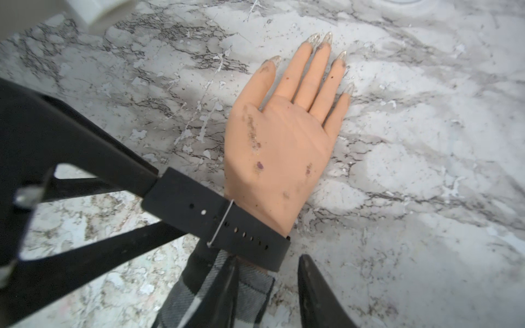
- What lateral offset do the fingertips have to make up to be aligned with the strap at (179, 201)?
- Best guess: 1.4 inches left.
- In the camera on the hand, the strap is how much up or down from the gripper center line?
- Roughly 1.6 inches up.
